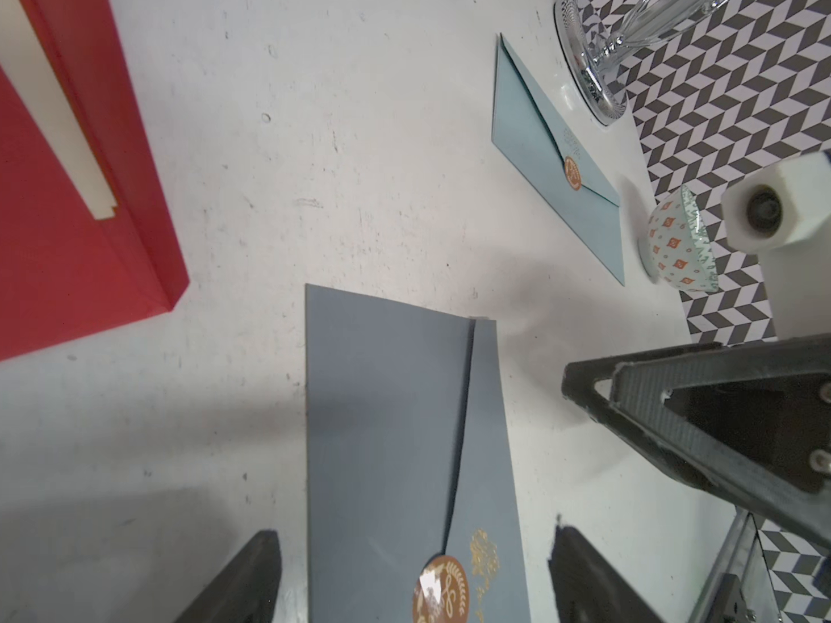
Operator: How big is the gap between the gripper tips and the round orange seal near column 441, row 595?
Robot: The round orange seal near column 441, row 595 is 7.6 centimeters away.
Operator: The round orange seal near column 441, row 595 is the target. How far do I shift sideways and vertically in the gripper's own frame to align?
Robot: Move 1.6 centimeters to the right and 7.0 centimeters down.
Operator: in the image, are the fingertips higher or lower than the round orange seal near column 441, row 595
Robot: In the image, the fingertips appear higher than the round orange seal near column 441, row 595.
